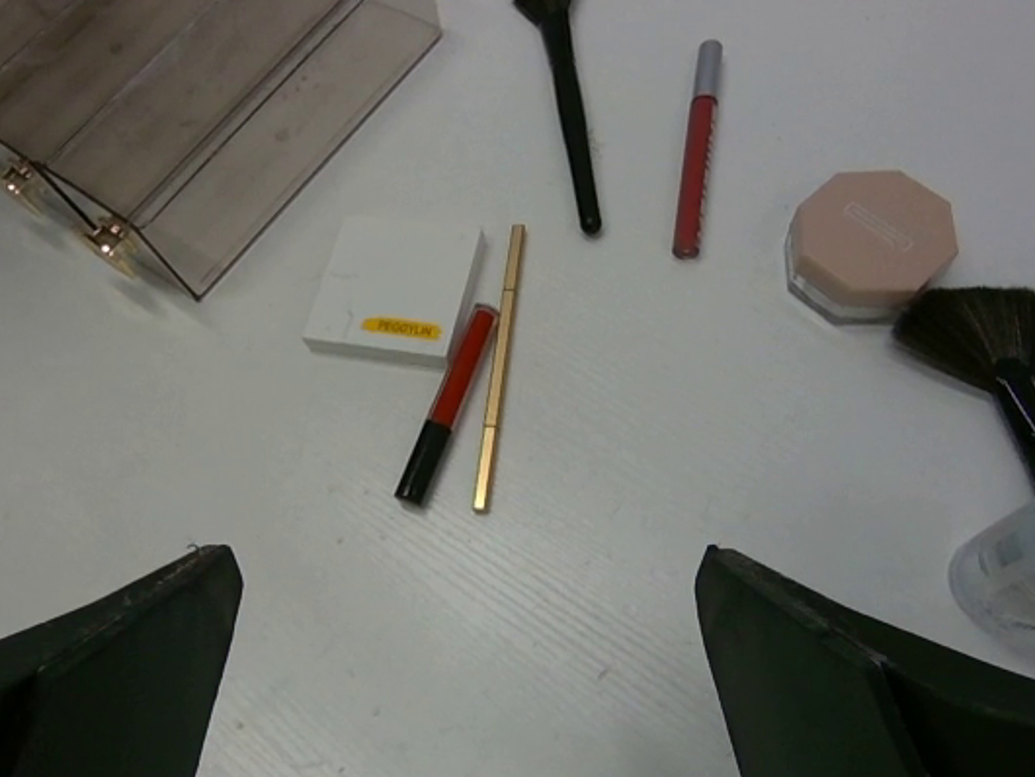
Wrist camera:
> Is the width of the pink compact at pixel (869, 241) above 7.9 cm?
No
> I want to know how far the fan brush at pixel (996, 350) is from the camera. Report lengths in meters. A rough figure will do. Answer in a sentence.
In this image, the depth of the fan brush at pixel (996, 350) is roughly 0.31 m.
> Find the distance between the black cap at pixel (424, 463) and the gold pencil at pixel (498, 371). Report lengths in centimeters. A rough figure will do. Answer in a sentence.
Measured in 3D, the distance from the black cap at pixel (424, 463) to the gold pencil at pixel (498, 371) is 6 cm.
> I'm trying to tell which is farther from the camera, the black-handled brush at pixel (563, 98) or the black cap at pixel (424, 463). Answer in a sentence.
From the camera's viewpoint, the farther of the black-handled brush at pixel (563, 98) and the black cap at pixel (424, 463) is the black-handled brush.
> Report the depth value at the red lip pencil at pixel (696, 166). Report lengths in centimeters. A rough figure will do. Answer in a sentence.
The red lip pencil at pixel (696, 166) has a depth from the camera of 38 cm.
